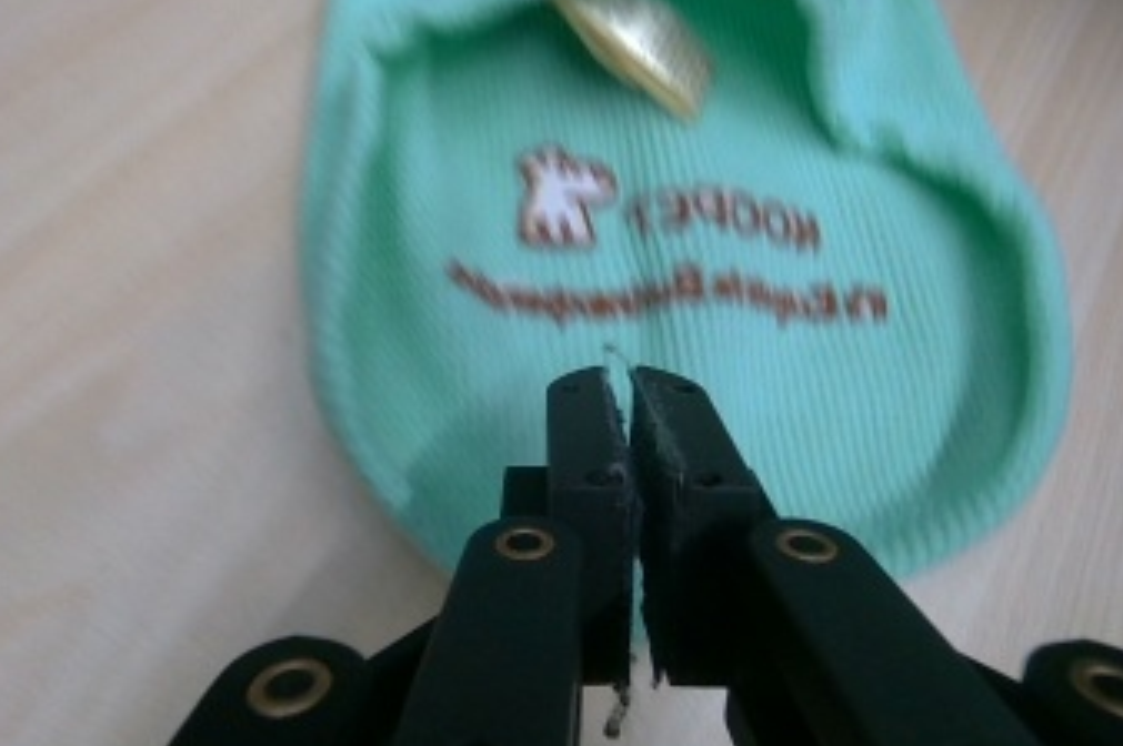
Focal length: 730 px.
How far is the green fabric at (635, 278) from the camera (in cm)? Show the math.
Physical span ≈ 15.7 cm
Edge pixels: (304, 278), (1061, 278)
Span in pixels = 1061 - 304 = 757 px
Distance from the camera = focal length * physical span / span in pixels = 730 * 15.7 / 757 = 15.1 cm
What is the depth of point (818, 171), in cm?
15.8
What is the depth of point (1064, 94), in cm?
18.4
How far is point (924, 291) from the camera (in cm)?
15.3
